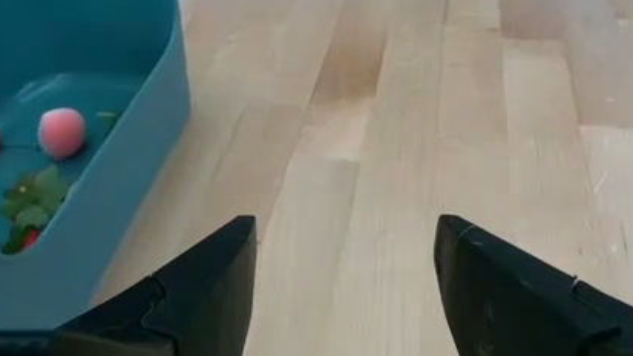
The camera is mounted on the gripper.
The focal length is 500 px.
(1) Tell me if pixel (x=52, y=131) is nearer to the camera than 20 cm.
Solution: no
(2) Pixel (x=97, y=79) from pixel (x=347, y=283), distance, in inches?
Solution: approx. 10.6 in
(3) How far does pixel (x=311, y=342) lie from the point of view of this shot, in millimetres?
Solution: approx. 250 mm
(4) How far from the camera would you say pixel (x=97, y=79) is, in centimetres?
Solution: approx. 39.6 cm
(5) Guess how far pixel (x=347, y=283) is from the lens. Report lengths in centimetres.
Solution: approx. 27.1 cm
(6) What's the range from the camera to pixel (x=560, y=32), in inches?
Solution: approx. 16.2 in
